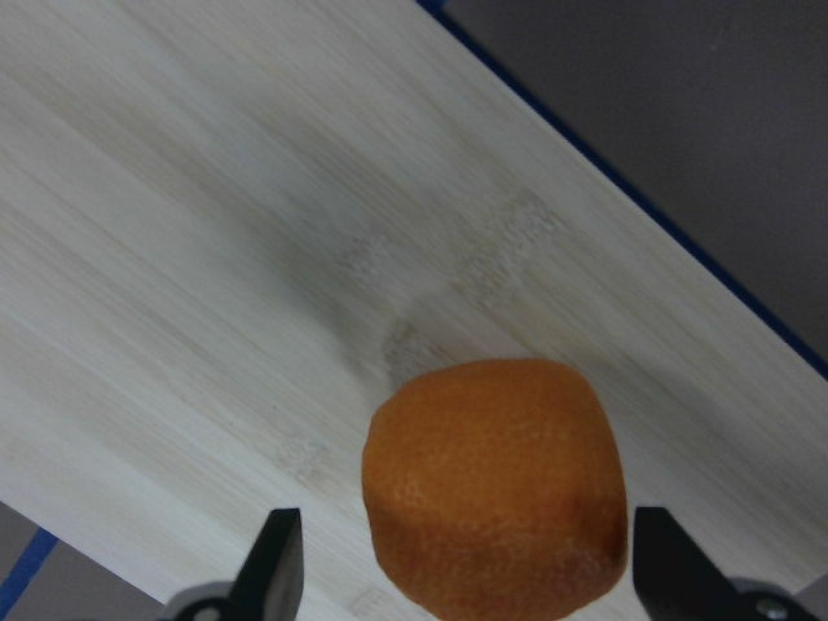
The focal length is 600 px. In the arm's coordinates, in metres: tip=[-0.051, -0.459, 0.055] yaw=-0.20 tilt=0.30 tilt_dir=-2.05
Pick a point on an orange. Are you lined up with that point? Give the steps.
Orange: pixel (493, 481)
Spot straight below the gripper: (463, 527)
Error right in the image ≈ 0.007 m
Error up in the image ≈ 0.026 m
Image right, in the arm's axes = (cos(yaw), sin(yaw)) = (cos(-0.20), sin(-0.20)) = (0.980, -0.199)
Image up, in the arm's axes = (-sin(yaw), cos(yaw)) = (0.199, 0.980)
Move = error right × image right + error up × image up = 0.007 × (0.980, -0.199) + 0.026 × (0.199, 0.980) = (0.012, 0.024) m
Goal = tip + move = (-0.051, -0.459) + (0.012, 0.024) = (-0.039, -0.435) m
Distance to move = √(0.012² + 0.024²) = 0.027 m
Lined up (within 0.02 m)? 0.027 ≥ 0.02, so no
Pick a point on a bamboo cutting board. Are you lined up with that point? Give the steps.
Bamboo cutting board: pixel (280, 207)
Spot straight below the gripper: (463, 527)
Error right in the image ≈ -0.056 m
Error up in the image ≈ 0.076 m
Image right, in the arm's axes = (cos(yaw), sin(yaw)) = (cos(-0.20), sin(-0.20)) = (0.980, -0.199)
Image up, in the arm's axes = (-sin(yaw), cos(yaw)) = (0.199, 0.980)
Move = error right × image right + error up × image up = -0.056 × (0.980, -0.199) + 0.076 × (0.199, 0.980) = (-0.040, 0.086) m
Goal = tip + move = (-0.051, -0.459) + (-0.040, 0.086) = (-0.091, -0.373) m
Distance to move = √((-0.040)² + 0.086²) = 0.095 m
Lined up (within 0.02 m)? 0.095 ≥ 0.02, so no
